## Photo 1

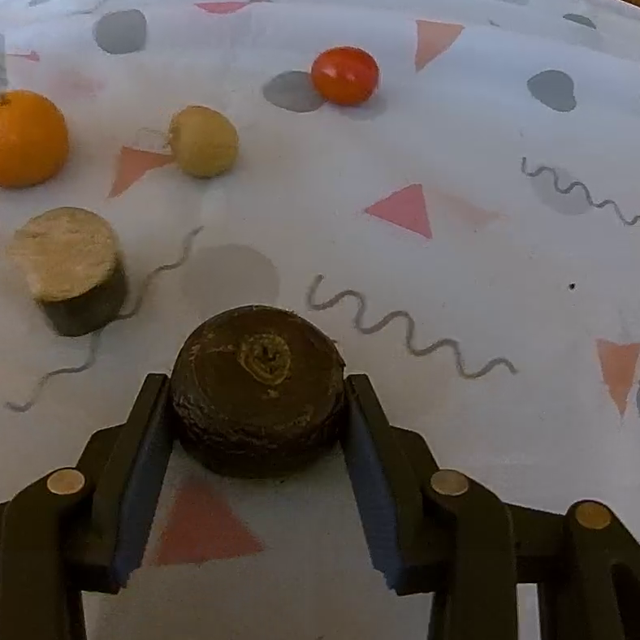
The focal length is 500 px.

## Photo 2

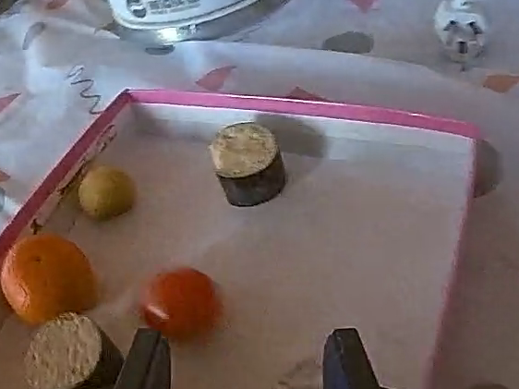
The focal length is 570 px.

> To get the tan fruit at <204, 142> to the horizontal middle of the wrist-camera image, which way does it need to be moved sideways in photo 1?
right
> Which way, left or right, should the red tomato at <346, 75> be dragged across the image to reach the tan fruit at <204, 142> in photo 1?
left
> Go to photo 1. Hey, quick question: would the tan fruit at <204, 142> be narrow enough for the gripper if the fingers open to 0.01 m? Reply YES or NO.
NO
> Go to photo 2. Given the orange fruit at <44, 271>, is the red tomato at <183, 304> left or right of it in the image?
right
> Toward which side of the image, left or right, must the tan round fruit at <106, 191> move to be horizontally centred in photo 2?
right
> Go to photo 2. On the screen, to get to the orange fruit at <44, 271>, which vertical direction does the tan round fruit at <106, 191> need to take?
down
